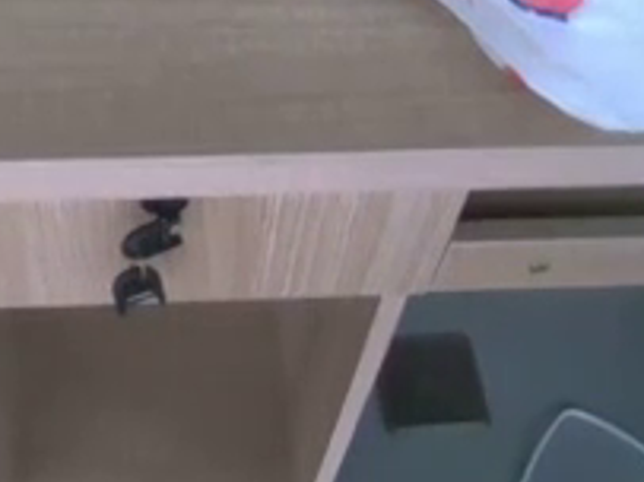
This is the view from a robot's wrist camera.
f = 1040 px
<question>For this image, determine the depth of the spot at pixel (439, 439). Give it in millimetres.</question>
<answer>That's 1168 millimetres.</answer>
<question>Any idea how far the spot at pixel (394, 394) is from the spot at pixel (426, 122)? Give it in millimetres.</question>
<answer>My estimate is 765 millimetres.</answer>
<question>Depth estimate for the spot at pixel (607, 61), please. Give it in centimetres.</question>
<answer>42.1 centimetres from the camera.</answer>
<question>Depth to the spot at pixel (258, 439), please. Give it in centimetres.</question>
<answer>Somewhere near 97.8 centimetres.</answer>
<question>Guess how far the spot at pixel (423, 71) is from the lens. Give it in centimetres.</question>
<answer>Estimated at 48.1 centimetres.</answer>
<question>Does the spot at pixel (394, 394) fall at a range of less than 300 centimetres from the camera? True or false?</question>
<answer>true</answer>
